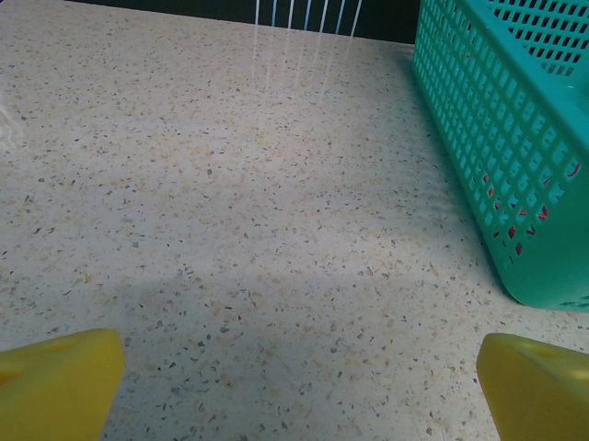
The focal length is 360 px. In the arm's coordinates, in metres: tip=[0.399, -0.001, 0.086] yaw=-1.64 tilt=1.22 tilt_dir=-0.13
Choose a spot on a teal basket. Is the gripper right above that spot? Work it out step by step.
Teal basket: pixel (532, 211)
Going straight down, the gripper lands at: (271, 422)
Error right in the picture ≈ 0.117 m
Error up in the picture ≈ 0.084 m
Picture right, in the arm's axes = (cos(yaw), sin(yaw)) = (cos(-1.64), sin(-1.64)) = (-0.069, -0.998)
Picture up, in the arm's axes = (-sin(yaw), cos(yaw)) = (0.998, -0.069)
Move = error right * picture right + error up * picture up = 0.117 * (-0.069, -0.998) + 0.084 * (0.998, -0.069) = (0.076, -0.123) m
New position = tip + move = (0.399, -0.001) + (0.076, -0.123) = (0.475, -0.124) m
Distance to move = sqrt(0.076^2 + (-0.123)^2) = 0.145 m
Lined up (within 0.02 m)? 0.145 >= 0.02, so no
